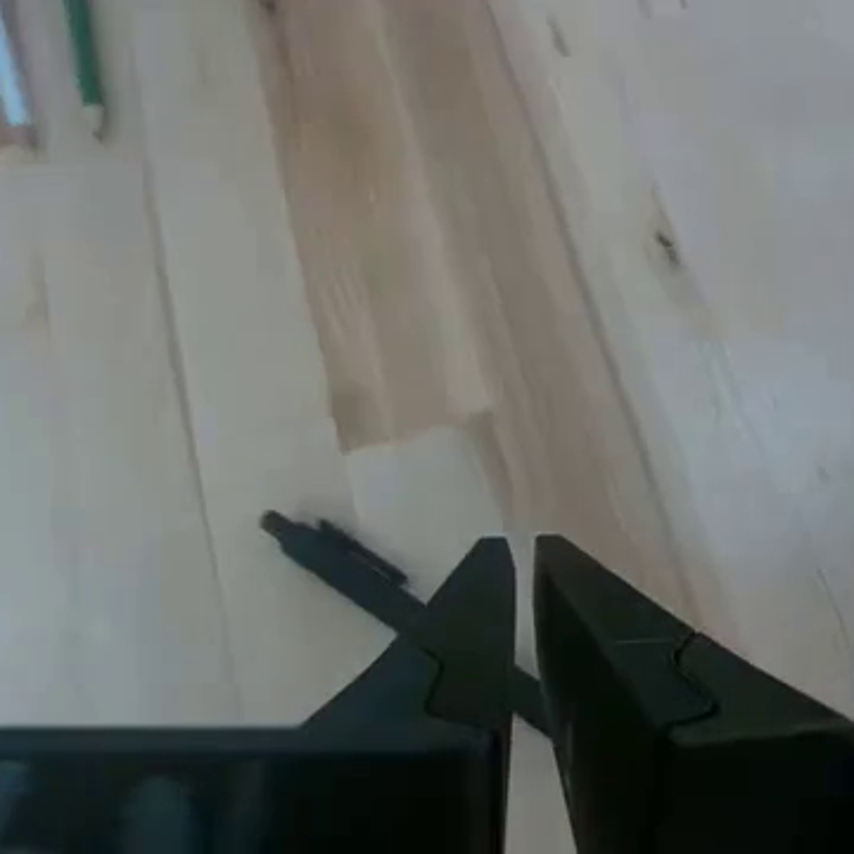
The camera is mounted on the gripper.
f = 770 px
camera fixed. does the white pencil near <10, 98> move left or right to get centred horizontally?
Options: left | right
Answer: right
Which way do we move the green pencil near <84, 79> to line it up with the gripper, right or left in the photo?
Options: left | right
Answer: right
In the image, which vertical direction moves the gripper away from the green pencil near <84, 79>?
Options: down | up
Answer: down
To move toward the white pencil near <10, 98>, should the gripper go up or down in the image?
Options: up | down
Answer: up
